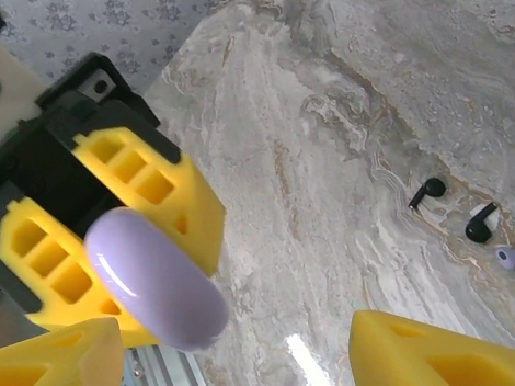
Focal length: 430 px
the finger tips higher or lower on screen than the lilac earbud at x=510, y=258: lower
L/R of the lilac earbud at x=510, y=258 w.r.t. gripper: right
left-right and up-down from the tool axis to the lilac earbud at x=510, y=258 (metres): 0.190 to the right and 0.105 down
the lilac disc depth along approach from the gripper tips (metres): 0.022
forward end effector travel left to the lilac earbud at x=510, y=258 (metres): 0.166
